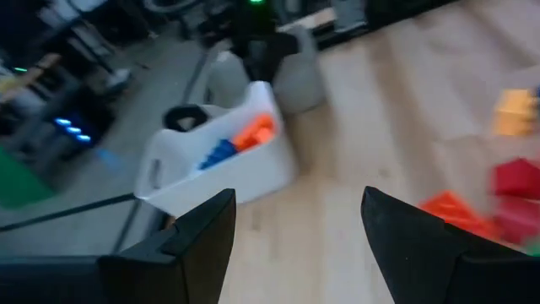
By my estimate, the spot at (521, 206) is 20.8 centimetres from the camera.
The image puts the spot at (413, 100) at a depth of 35.2 centimetres.
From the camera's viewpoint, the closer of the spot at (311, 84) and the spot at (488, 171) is the spot at (488, 171).
